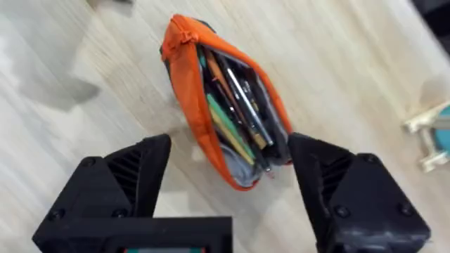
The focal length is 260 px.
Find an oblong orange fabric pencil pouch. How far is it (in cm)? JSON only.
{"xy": [226, 92], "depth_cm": 32.8}
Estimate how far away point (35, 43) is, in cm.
32.9
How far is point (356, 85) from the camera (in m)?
0.399
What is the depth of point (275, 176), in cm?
37.8
